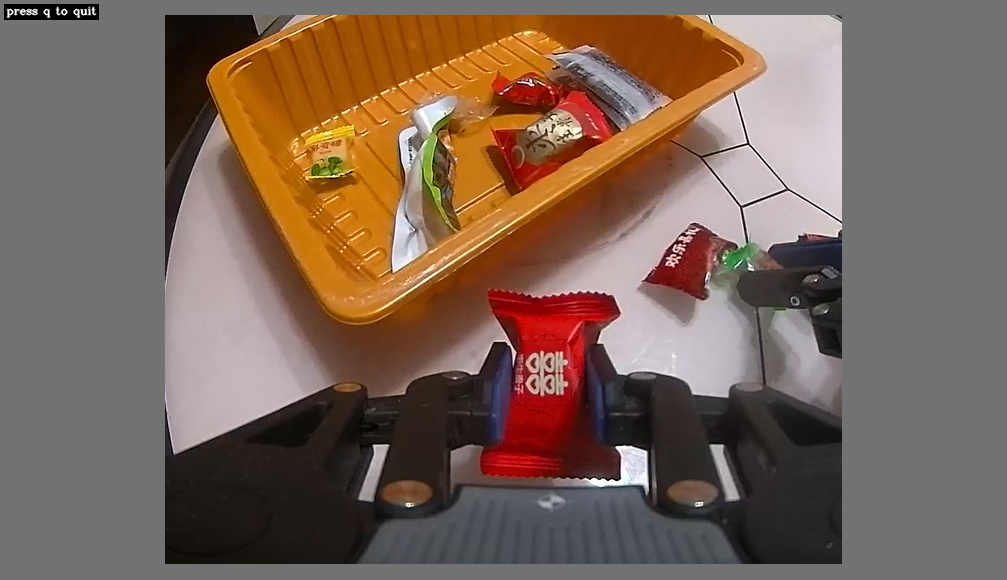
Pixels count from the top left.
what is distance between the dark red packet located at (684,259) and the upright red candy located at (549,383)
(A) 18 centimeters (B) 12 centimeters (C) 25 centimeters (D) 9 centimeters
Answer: B
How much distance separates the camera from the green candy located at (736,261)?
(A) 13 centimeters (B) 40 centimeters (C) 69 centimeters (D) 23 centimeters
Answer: D
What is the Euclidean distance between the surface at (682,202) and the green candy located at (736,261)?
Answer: 6 centimeters.
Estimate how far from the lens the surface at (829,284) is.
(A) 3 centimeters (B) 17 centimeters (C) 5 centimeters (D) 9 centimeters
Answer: B
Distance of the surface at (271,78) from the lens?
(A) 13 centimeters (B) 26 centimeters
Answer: B
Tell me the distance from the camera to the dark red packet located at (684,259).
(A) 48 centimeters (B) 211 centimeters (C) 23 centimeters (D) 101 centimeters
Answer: C
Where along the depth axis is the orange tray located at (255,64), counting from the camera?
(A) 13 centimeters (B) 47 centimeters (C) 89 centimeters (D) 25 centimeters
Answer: D
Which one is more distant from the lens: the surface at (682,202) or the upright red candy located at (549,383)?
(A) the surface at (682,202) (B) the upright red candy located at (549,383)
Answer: A
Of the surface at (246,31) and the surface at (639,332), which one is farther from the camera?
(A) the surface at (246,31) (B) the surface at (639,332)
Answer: A
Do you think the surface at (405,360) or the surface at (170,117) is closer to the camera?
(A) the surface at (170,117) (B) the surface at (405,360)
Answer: B
